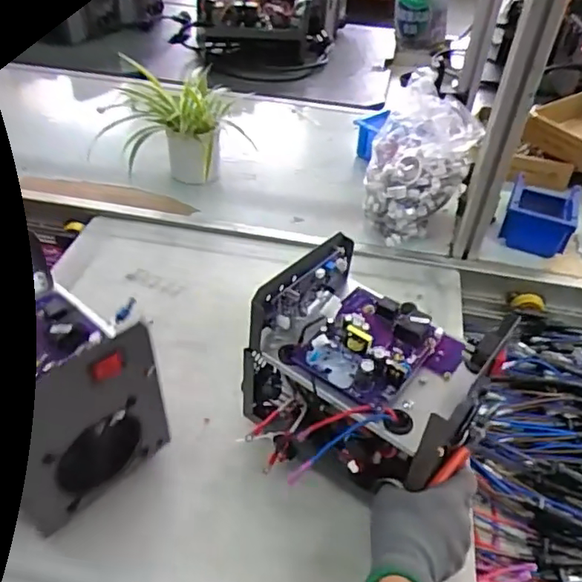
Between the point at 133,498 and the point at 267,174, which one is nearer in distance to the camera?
the point at 133,498

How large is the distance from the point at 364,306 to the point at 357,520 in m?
0.22

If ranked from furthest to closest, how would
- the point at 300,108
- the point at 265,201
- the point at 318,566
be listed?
the point at 300,108, the point at 265,201, the point at 318,566

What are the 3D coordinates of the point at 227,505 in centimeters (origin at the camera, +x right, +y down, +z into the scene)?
(-6.6, 22.2, 58.9)

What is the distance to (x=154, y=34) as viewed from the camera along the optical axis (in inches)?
71.01

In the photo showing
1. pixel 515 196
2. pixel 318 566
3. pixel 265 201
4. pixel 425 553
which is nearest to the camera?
pixel 425 553

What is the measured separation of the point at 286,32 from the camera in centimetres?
161.7

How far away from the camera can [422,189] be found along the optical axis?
900 millimetres

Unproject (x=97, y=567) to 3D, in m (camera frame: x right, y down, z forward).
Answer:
(-0.183, 0.262, 0.537)

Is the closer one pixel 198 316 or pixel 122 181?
pixel 198 316

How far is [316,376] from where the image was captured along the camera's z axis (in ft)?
1.78

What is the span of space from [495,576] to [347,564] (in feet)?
0.58

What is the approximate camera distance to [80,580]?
0.53 m

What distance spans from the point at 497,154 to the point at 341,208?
0.30 metres

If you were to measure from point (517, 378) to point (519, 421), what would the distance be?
0.06 meters

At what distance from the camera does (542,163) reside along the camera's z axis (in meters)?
1.08

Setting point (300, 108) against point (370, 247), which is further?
point (300, 108)

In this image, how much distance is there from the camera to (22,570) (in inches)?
20.67

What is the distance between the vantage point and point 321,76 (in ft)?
5.01

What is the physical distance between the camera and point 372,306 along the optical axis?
613 millimetres

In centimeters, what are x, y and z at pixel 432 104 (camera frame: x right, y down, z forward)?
(23.4, -30.9, 94.0)

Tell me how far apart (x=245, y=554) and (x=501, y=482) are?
320mm

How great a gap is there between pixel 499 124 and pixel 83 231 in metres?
0.67
